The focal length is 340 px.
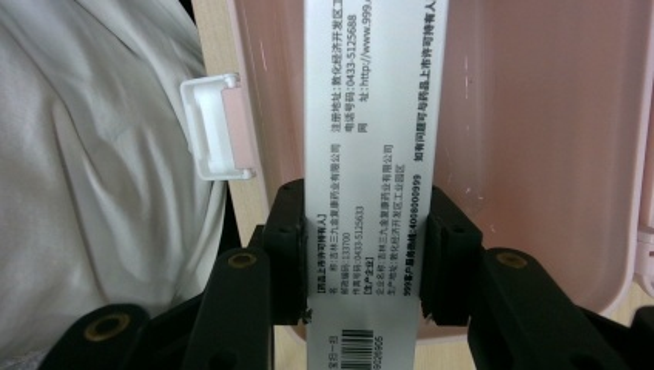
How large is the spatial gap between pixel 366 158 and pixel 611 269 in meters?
0.150

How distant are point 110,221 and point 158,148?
0.063m

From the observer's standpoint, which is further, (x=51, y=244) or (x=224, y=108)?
(x=51, y=244)

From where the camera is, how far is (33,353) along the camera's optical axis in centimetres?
23.2

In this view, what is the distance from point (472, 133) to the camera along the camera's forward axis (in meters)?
0.259

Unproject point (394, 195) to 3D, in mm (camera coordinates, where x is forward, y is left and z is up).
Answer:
(81, -16, -3)

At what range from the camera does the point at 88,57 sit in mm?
233

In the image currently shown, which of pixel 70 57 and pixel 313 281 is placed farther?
pixel 70 57

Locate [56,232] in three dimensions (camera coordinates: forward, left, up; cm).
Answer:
(21.3, 17.3, -3.1)

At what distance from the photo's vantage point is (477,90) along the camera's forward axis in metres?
0.252

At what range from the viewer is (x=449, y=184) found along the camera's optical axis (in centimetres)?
26.9

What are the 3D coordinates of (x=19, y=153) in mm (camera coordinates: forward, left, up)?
(195, 180, 18)

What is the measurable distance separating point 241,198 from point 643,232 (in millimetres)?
241

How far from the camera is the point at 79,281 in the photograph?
234 mm

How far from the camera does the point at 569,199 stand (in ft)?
0.567

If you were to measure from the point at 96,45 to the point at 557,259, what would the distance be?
33.3 centimetres

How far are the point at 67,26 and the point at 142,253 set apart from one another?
17.3 cm

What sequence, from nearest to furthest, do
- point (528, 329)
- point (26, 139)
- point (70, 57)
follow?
point (528, 329), point (26, 139), point (70, 57)

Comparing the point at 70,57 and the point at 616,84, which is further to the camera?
the point at 70,57

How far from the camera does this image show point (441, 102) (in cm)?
25.4

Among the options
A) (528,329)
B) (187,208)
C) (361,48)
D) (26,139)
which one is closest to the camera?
(528,329)

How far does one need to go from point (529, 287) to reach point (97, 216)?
0.264 meters

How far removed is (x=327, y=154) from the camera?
8.0 centimetres
